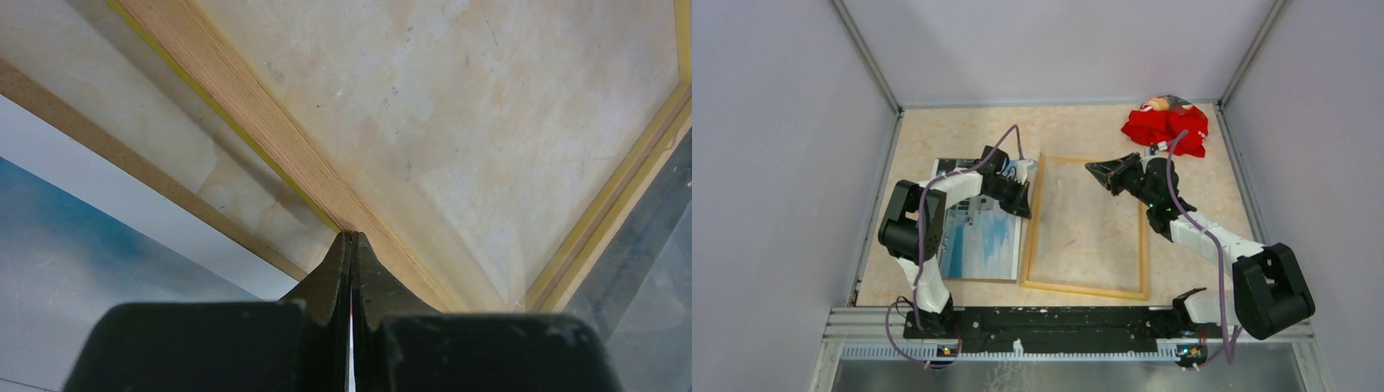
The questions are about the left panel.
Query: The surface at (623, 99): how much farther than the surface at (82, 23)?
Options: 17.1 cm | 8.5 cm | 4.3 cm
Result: 17.1 cm
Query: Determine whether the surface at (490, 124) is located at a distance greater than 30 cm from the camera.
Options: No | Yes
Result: No
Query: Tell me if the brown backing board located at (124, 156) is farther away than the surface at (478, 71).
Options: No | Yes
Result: No
